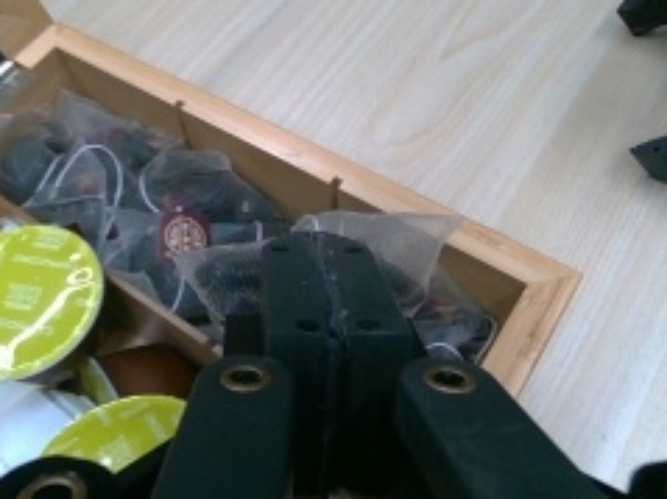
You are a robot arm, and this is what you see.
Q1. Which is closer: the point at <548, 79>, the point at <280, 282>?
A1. the point at <280, 282>

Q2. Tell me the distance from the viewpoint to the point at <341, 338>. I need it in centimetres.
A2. 8.4 cm

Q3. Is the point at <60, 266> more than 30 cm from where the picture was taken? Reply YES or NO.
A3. NO

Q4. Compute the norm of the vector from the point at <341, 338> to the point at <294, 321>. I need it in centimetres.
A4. 0.7 cm

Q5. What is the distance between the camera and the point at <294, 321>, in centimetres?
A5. 8.5 cm

